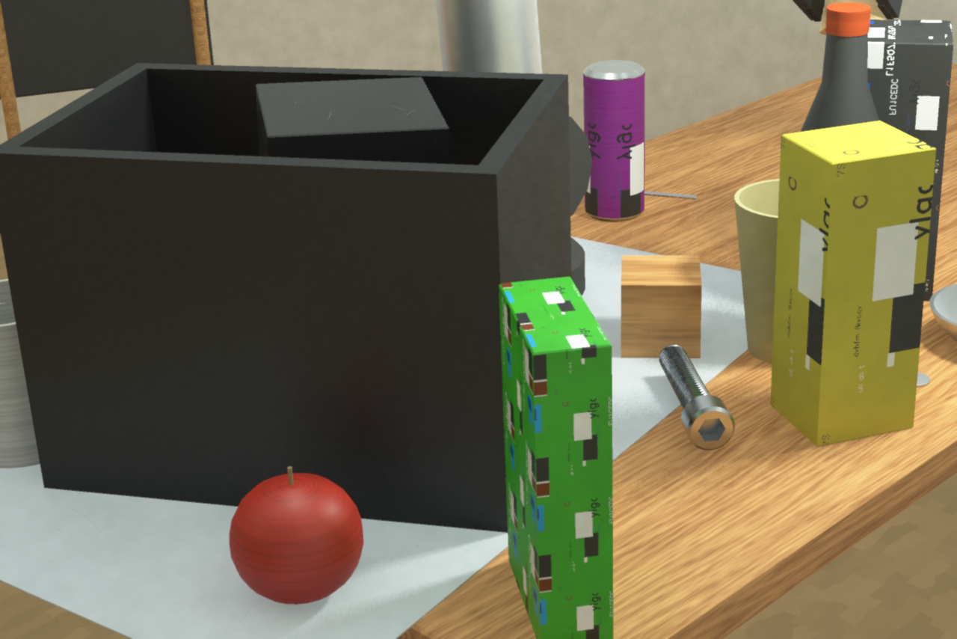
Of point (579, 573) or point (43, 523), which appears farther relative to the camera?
point (43, 523)

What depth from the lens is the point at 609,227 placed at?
1.379m

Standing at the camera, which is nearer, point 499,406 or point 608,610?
point 608,610

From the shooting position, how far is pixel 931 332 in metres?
1.154

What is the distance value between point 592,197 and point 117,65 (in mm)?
1915

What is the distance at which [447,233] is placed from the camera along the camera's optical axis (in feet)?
2.798

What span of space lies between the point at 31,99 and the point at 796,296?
134.04 inches

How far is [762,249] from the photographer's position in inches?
42.29

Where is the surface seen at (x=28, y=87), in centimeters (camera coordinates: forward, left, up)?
(304.3, 86.8, 44.6)

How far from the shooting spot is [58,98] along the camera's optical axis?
4.090 meters

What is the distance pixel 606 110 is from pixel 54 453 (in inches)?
23.03

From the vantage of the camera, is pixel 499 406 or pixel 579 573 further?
pixel 499 406

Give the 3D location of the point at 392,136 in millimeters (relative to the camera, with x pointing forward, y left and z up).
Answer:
(910, 49, 105)

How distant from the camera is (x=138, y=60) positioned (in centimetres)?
309.0

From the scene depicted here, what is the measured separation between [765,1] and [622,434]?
12.521 feet

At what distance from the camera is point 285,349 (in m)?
0.907

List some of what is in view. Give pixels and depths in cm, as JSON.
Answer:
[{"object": "box", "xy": [558, 457], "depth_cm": 76.9}, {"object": "bolt", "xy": [698, 406], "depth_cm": 99.4}]

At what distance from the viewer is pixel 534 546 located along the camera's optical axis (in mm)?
800
